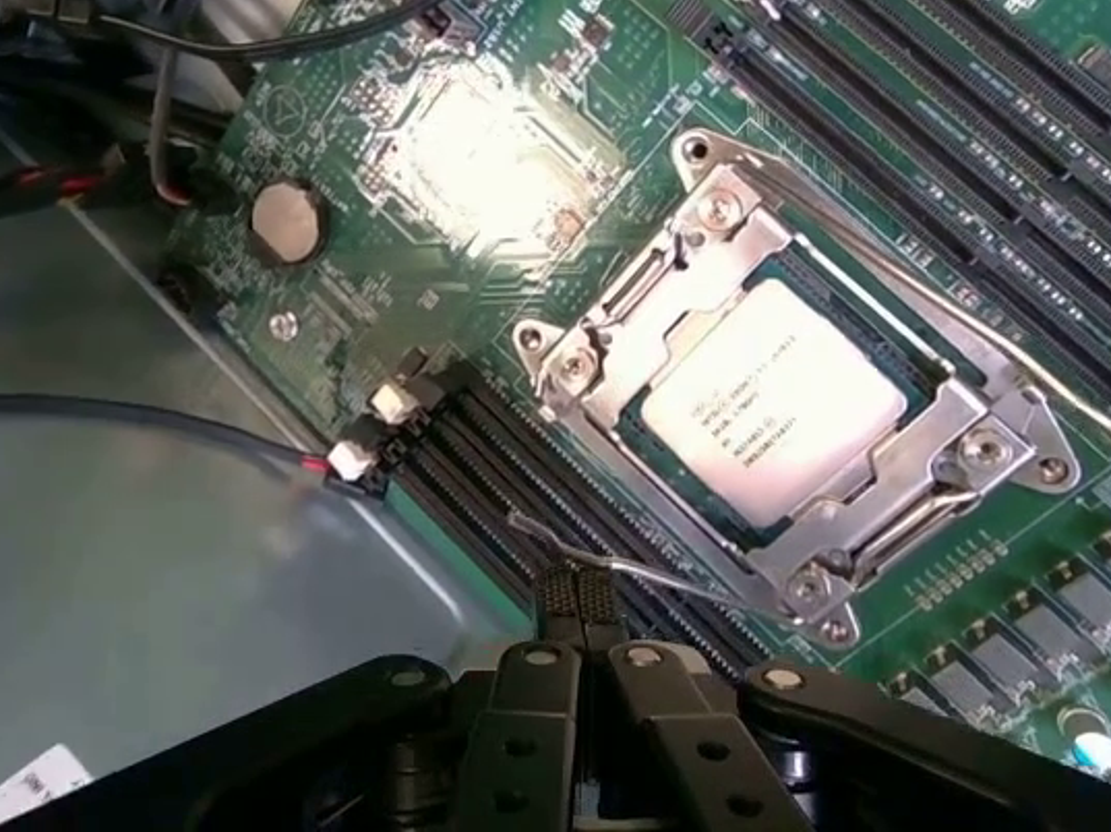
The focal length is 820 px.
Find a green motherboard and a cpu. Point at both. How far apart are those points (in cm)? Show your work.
Green motherboard: at (1010, 90), depth: about 14.5 cm
Cpu: at (772, 400), depth: about 16.5 cm
Offset in the image plane: about 6.8 cm
Depth offset = 16.5 - 14.5 = 2.0 cm
Straight-line distance = sqrt(offset in the image plane^2 + depth offset^2) = sqrt(6.8^2 + 2.0^2) = 7.1 cm
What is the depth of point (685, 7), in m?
0.15
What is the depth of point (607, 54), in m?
0.17
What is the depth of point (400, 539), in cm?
20.9
